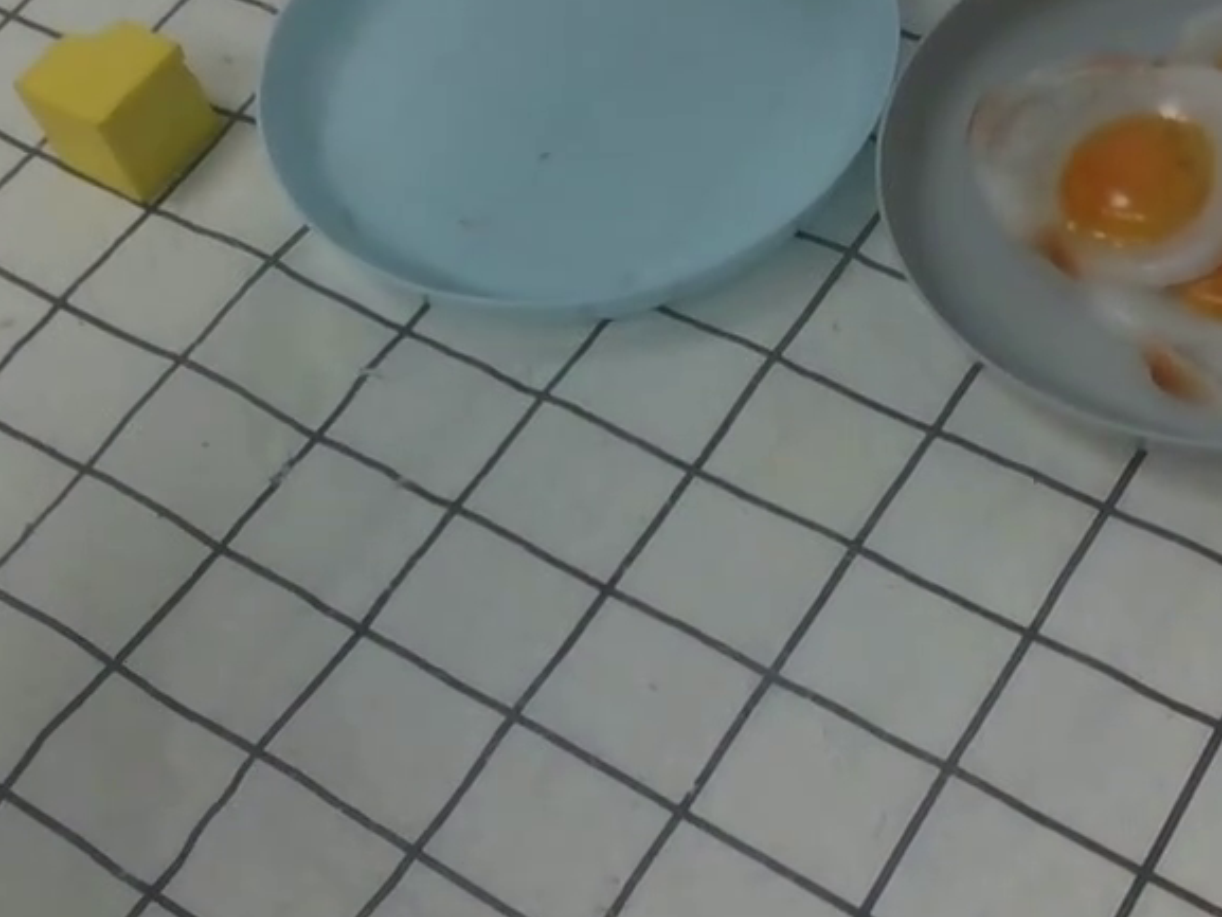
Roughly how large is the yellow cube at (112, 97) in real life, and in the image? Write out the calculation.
Physical size: about 5.0 cm
Edge pixels: (56, 40), (183, 168)
Size in the image = sqrt((183 - 56)^2 + (168 - 40)^2) = 180 px
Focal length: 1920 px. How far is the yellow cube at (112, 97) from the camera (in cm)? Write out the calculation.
Distance = focal length * physical size / size in the image = 1920 * 5.0 / 180 = 53.3 cm
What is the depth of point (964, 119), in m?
0.54
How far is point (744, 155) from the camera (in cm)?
54.2
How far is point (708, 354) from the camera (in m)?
0.51
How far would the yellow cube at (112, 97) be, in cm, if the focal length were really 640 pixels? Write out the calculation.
Distance = focal length * physical size / size in the image = 640 * 5.0 / 180 = 17.8 cm
